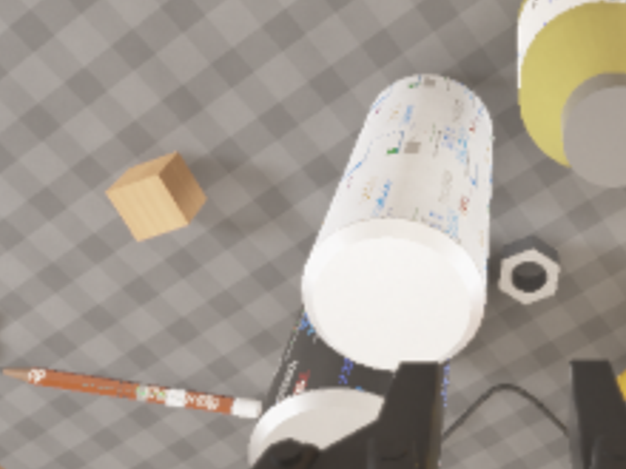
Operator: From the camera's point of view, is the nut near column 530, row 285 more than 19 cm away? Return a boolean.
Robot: True
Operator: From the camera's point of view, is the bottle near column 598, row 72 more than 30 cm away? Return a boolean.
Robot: False
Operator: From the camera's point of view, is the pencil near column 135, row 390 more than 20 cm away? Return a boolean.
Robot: True
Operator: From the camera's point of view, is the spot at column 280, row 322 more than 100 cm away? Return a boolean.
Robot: False
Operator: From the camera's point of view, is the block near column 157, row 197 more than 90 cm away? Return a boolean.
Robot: False
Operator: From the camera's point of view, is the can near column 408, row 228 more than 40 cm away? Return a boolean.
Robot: False
